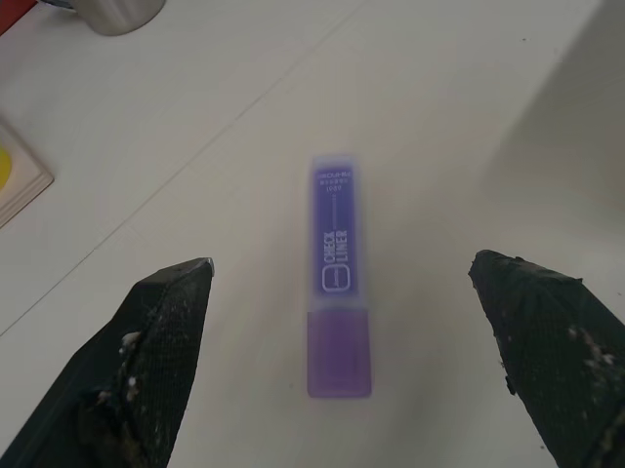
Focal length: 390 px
The depth of the spot at pixel (129,31) is 0.316 meters.
The depth of the spot at pixel (587,324) is 0.065 meters.
The depth of the spot at pixel (244,145) is 0.238 meters.
The depth of the spot at pixel (565,78) is 0.201 meters.
